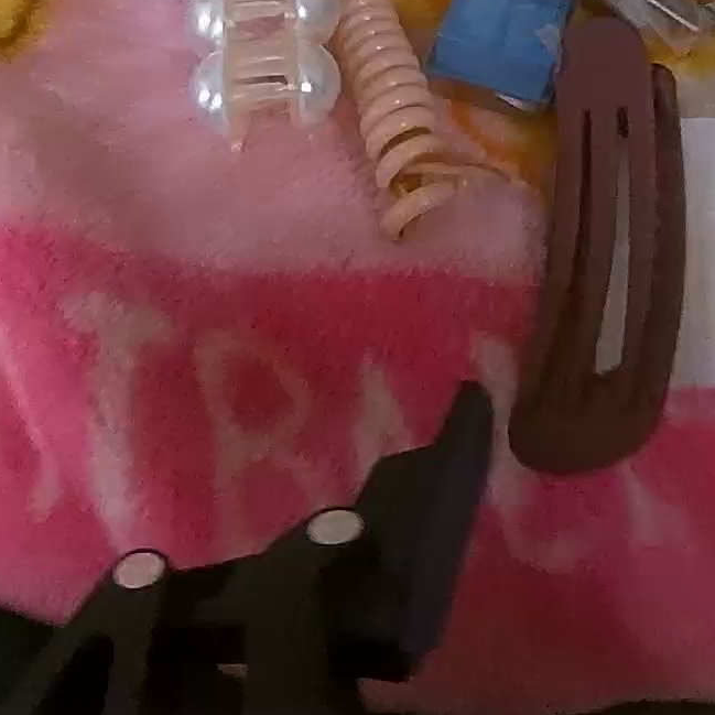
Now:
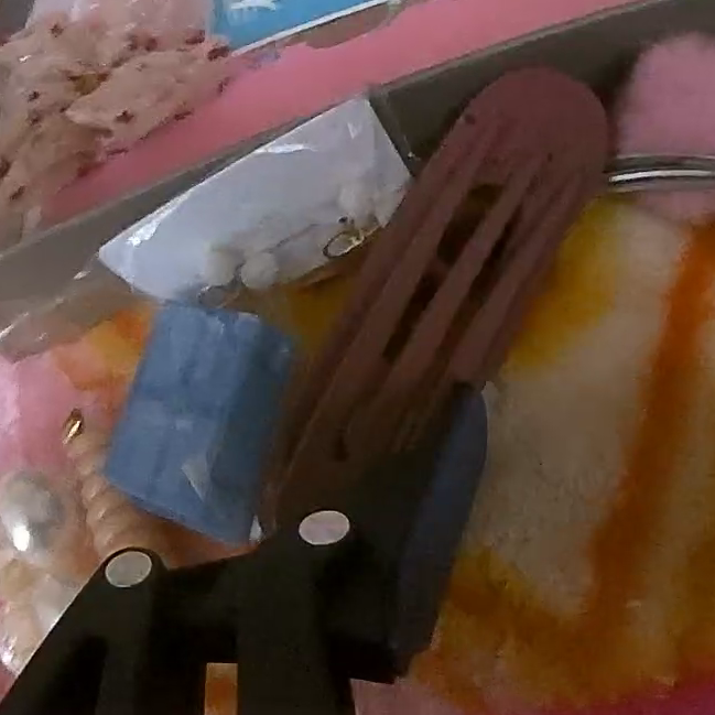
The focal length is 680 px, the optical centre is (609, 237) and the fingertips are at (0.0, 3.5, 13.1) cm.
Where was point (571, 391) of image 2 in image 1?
[714, 92]
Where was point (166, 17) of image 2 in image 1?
out of view
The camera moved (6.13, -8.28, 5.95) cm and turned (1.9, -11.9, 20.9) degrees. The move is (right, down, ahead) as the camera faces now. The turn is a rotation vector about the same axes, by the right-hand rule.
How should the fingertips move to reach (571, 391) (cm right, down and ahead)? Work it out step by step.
Same point in image 1: (714, 92)
Lens distortion: small
With the camera's turn undone = (714, 92) rotated by (-1.9, 11.9, -20.9) degrees = (802, 54)
Shift in y = 54 - 391 = -337 px
Pixels from centre = 54 - 237 = -183 px
Depth = (focal length * move down - pixels from centre * move ahead) / shift = (680 * (-8.28) - (-183) * 5.95) / (-337) = (-5630.4 - (-1088.85)) / (-337) = -4541.55 / (-337) = 13.5 cm
Right of the camera = (x - centre x) * depth / focal length = (571 - 609) * 13.5 / 680 = -0.8 cm
Down from the camera = (y - centre y) * depth / focal length = (391 - 237) * 13.5 / 680 = 3.1 cm
From the fingertips = (right, down, depth) - fingertips = (-0.8, 3.1, 13.5) - (0.0, 3.5, 13.1) = (-0.8, -0.4, 0.4) cm
Would the fingertips close on that exact spot? maybe
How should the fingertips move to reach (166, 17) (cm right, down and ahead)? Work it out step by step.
Same point in image 1: out of view, so can't triangulate
Depth by eye ~ 15.9 cm
Right of the camera ~ -12.9 cm
Down from the camera ~ -6.4 cm
From the fingertips = (right, down, depth) - fingertips = (-12.9, -6.4, 15.9) - (0.0, 3.5, 13.1) = (-12.9, -9.9, 2.8) cm
Would the fingertips close on that exact spot? no
